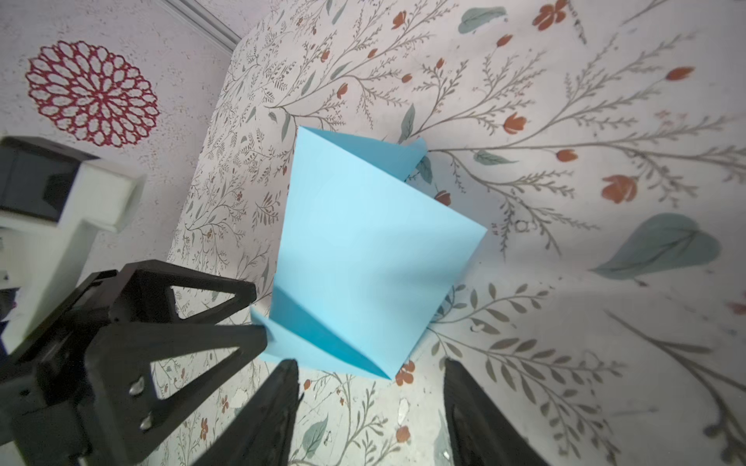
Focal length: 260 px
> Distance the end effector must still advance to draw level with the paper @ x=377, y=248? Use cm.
5.0 cm.
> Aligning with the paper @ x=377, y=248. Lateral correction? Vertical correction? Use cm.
Right by 0.4 cm; up by 2.0 cm.
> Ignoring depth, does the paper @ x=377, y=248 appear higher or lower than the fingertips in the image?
Higher.
